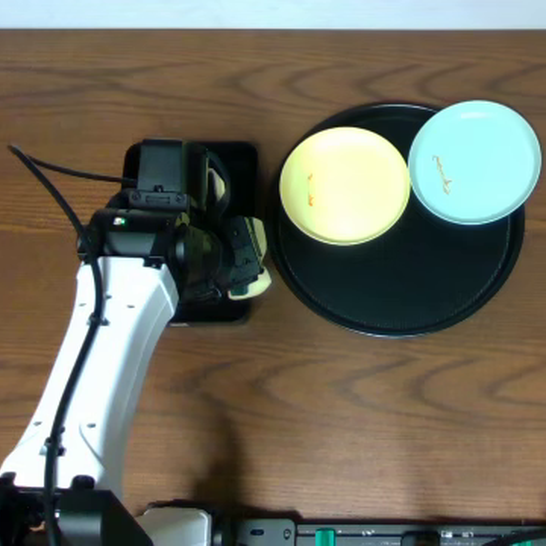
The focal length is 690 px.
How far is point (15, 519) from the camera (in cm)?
45.0
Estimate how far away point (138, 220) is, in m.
0.541
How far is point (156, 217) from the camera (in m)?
0.543
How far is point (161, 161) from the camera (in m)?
0.598
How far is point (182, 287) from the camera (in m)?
0.565
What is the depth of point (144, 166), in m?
0.598
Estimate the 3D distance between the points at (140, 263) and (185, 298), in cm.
20.8
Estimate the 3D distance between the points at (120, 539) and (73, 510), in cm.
4.0
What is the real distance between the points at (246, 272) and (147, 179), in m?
0.150
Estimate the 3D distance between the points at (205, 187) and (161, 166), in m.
0.050
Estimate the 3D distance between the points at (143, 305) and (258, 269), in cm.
21.5
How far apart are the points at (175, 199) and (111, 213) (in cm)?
6.2
